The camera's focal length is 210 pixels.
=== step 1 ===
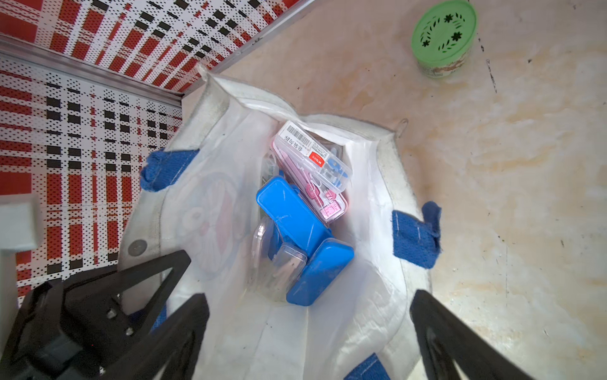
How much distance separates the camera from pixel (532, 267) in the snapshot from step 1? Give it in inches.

9.6

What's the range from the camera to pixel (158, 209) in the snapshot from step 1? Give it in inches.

7.5

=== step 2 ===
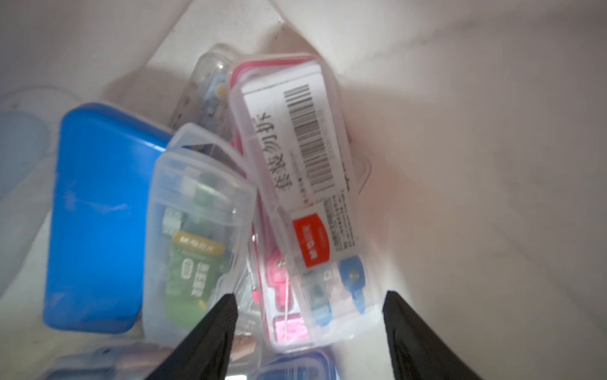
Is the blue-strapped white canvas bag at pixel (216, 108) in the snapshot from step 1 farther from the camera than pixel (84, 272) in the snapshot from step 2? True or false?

True.

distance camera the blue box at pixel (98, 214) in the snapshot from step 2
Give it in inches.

4.5

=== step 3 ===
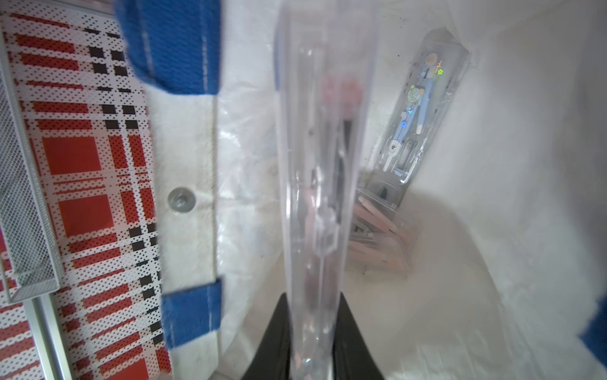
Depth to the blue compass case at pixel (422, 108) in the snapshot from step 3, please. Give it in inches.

9.1

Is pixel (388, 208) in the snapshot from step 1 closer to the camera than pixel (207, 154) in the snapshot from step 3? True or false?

False.

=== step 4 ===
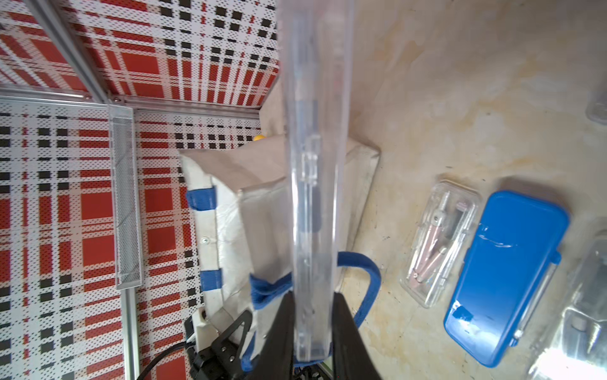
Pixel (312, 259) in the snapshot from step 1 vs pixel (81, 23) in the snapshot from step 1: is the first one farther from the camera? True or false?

False.

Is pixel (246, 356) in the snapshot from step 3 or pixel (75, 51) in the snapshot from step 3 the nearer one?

pixel (246, 356) in the snapshot from step 3

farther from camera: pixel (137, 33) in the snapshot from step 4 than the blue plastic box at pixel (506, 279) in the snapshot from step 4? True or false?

True.

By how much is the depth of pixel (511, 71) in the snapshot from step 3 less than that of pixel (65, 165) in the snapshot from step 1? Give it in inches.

13.7

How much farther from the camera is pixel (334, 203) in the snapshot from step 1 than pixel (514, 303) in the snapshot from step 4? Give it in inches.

3.9

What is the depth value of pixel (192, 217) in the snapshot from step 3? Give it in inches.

4.7

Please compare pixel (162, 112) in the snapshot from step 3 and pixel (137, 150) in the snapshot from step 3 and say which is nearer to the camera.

pixel (162, 112) in the snapshot from step 3

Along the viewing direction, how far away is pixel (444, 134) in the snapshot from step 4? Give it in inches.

9.3

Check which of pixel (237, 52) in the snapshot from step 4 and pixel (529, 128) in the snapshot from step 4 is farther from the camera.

pixel (237, 52) in the snapshot from step 4

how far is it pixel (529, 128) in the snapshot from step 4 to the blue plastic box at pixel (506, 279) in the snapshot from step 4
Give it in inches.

4.8

